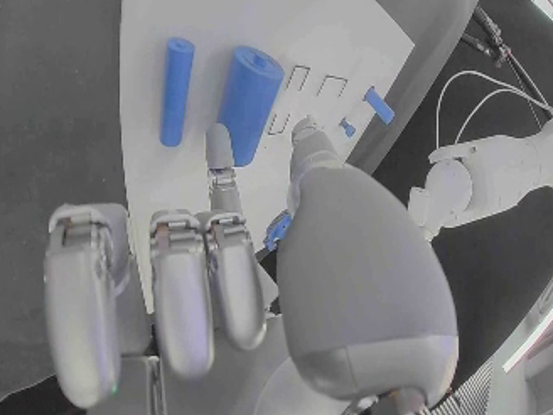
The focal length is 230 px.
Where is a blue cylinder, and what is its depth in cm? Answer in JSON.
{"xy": [252, 83], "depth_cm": 12.3}
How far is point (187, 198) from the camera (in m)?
0.19
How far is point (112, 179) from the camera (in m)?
0.13
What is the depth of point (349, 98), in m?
0.27
